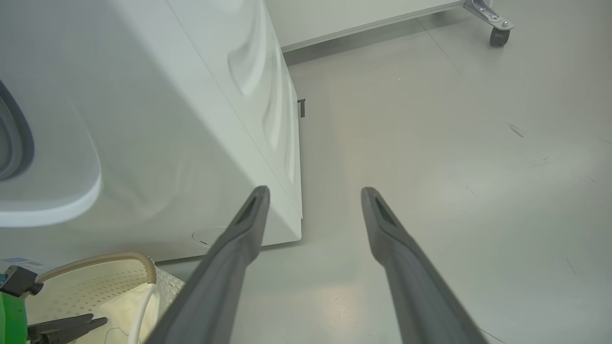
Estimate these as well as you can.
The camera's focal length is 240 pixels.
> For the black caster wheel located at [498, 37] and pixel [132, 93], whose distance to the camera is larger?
The black caster wheel located at [498, 37].
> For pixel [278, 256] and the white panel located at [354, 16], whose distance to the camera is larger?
The white panel located at [354, 16].
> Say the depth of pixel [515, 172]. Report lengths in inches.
15.5 inches.
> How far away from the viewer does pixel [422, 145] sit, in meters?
0.475 meters.
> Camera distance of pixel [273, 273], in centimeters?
39.7 centimeters.
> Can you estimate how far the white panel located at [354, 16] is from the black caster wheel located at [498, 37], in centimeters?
37.6 centimeters.
